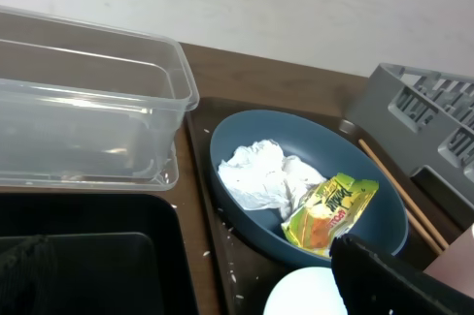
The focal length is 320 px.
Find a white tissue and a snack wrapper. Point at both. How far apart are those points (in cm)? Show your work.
White tissue: at (268, 179), depth ≈ 32.5 cm
Snack wrapper: at (335, 203), depth ≈ 32.5 cm
Difference across the image ≈ 7.4 cm
Depth difference = 32.5 − 32.5 = 0.0 cm
Straight-line distance = √(difference across the image² + depth difference²) = √(7.4² + 0.0²) = 7.4 cm
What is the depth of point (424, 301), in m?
0.060
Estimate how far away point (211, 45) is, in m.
0.624
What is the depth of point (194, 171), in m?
0.343
